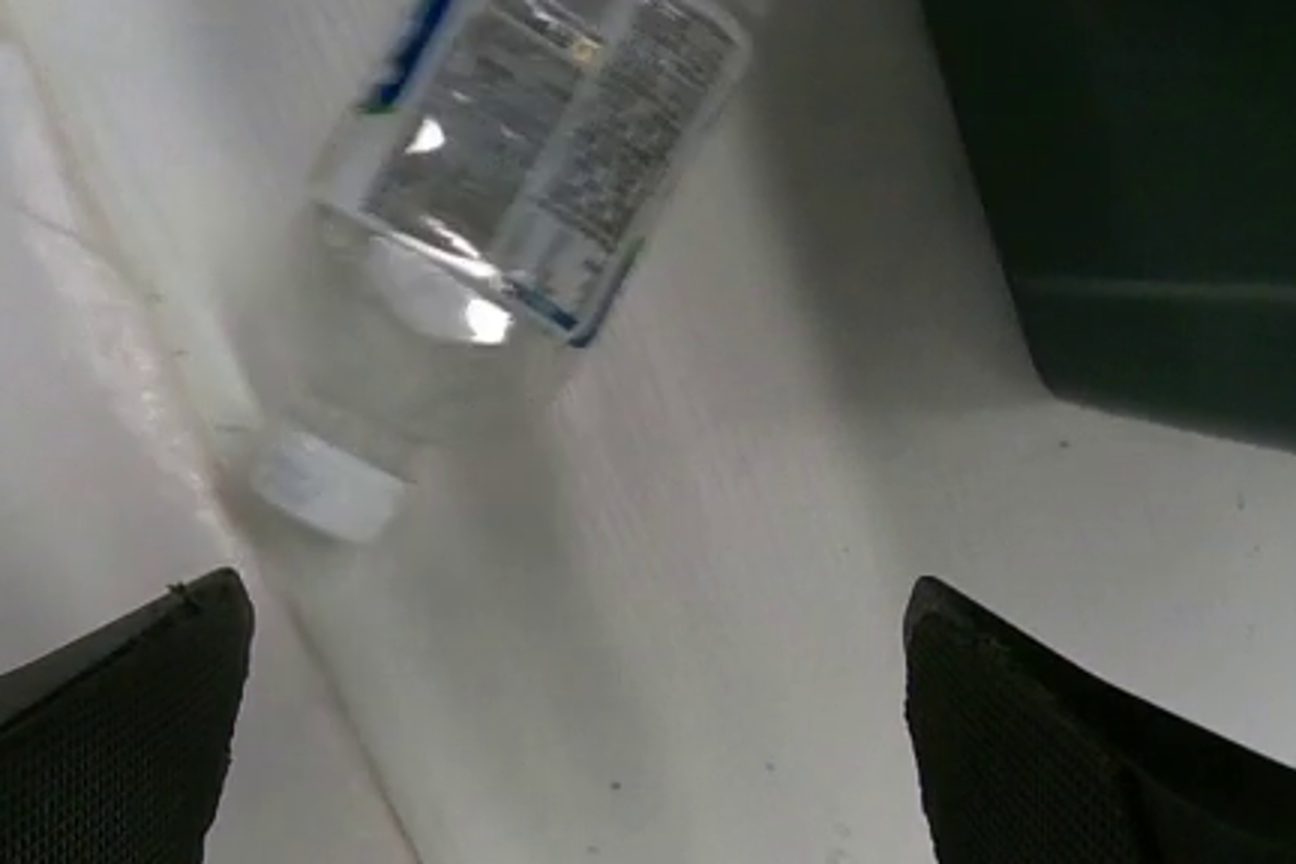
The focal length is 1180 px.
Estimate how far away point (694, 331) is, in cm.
29.1
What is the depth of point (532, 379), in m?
0.285
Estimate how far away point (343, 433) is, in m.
0.278
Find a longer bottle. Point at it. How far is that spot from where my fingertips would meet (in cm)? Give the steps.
Where the fingertips would meet: pixel (572, 605), depth ~ 14.9 cm
Longer bottle: pixel (490, 187), depth ~ 21.4 cm
Forward = object depth - fingertip depth = 21.4 - 14.9 = 6.5 cm
Right of the fingertips ~ -1.8 cm
Down from the fingertips ~ -6.9 cm
Straight-line distance = sqrt(forward**2 + right**2 + down**2) = sqrt(6.5**2 + (-1.8)**2 + (-6.9)**2) = 9.6 cm
